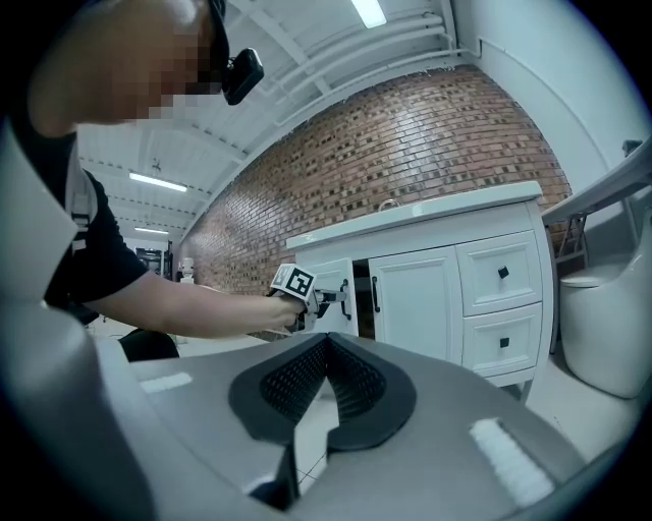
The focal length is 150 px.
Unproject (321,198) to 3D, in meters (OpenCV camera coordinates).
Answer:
(-0.049, -0.474, 1.181)

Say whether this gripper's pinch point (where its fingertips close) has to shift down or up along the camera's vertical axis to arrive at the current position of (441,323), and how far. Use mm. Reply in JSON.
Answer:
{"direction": "down", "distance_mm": 150}

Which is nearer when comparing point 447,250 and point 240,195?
point 447,250

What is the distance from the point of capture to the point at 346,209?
1.068 m

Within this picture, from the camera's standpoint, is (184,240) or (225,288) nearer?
(225,288)

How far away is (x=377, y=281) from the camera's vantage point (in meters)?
0.520

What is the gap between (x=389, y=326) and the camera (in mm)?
480

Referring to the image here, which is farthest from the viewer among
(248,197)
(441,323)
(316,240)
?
(248,197)

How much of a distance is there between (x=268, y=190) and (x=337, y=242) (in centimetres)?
132.4

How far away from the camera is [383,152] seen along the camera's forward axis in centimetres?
94.5

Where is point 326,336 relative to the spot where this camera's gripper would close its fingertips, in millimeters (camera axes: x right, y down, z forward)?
(6, 1, -7)

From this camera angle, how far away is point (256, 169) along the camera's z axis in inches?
67.30

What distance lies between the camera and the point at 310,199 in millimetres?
1238

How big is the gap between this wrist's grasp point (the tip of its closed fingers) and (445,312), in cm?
48.7

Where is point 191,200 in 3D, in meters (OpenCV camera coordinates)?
(-2.616, -1.101, 2.284)

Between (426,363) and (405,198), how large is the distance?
101.1 cm

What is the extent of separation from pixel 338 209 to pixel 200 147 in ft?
6.819

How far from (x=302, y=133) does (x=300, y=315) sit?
5.800ft

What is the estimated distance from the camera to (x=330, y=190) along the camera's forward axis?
1144mm

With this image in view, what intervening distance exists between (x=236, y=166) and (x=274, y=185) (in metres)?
1.071

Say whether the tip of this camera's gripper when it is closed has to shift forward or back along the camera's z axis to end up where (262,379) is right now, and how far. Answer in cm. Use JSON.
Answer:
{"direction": "back", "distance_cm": 5.4}

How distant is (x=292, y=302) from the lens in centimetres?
34.9

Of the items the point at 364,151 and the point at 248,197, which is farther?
the point at 248,197

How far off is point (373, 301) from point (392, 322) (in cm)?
9.6

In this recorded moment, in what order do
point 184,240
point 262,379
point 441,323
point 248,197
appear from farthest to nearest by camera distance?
point 184,240 → point 248,197 → point 441,323 → point 262,379

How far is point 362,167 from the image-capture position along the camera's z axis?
3.347 feet

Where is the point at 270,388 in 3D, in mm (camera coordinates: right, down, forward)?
(-26, 59, 55)
